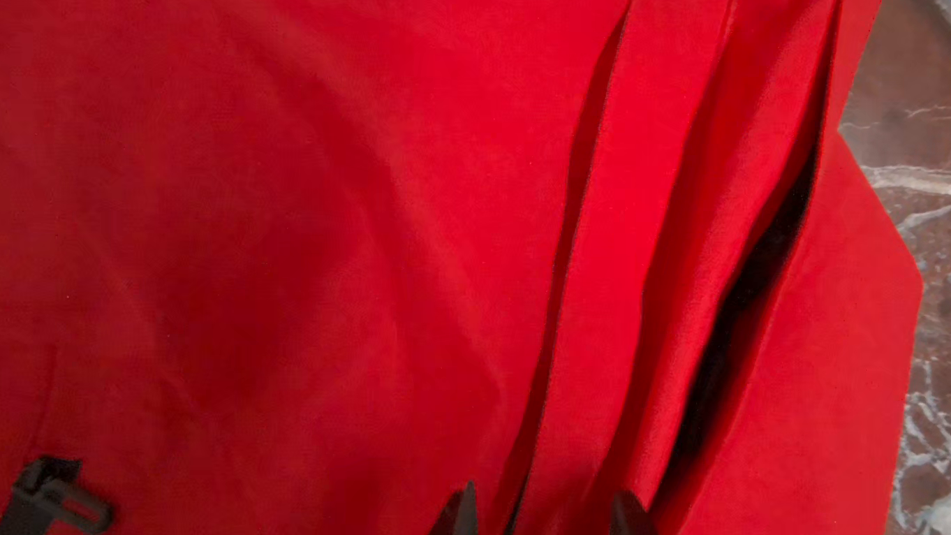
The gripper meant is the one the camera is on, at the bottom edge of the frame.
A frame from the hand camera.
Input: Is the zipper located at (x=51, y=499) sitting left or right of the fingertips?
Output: Left.
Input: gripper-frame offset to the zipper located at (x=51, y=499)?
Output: 14.9cm left, 4.0cm down, 3.6cm forward.
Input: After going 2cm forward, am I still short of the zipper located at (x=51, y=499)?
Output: Yep.
